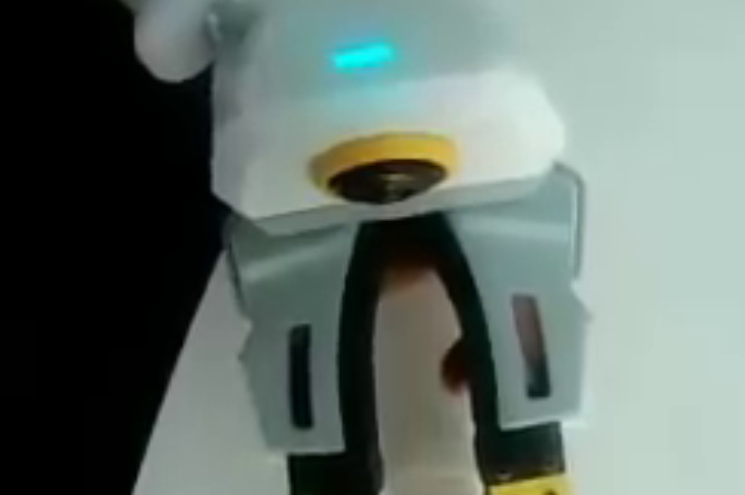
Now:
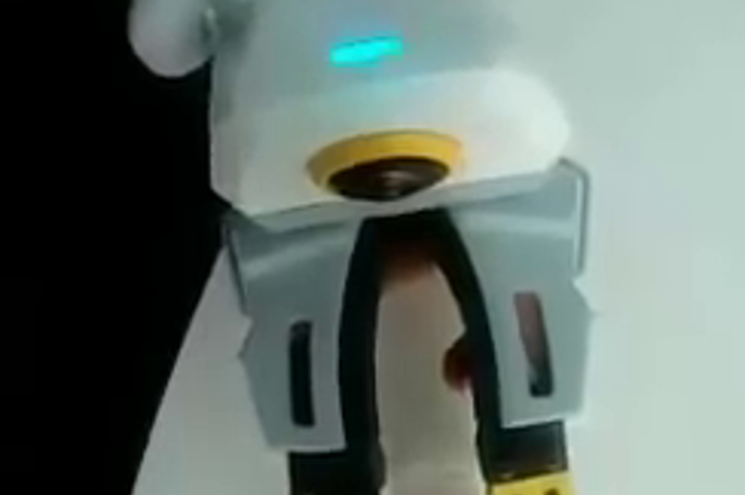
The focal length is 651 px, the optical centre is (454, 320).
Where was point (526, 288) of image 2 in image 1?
[523, 291]
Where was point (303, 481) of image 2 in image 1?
[303, 483]
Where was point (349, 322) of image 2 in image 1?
[348, 325]
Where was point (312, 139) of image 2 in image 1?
[313, 142]
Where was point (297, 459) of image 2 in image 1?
[296, 462]
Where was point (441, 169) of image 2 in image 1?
[439, 172]
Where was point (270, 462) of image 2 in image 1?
[269, 465]
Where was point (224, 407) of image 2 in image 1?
[223, 410]
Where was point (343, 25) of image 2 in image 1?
[344, 30]
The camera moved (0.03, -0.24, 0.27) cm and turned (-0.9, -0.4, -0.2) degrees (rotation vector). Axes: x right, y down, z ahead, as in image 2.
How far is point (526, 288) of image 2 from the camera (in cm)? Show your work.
Same point in image 1: (523, 291)
Lens distortion: small
Corrected for the turn = (523, 291) rotated by (0.9, 0.4, 0.2) degrees = (528, 281)
Parallax in y = 281 − 288 = -7 px, too small to triangulate
Estimated depth ≈ 15.8 cm
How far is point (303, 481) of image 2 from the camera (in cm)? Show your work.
Same point in image 1: (303, 483)
Lens distortion: too large to triangulate
Estimated depth ≈ 15.7 cm
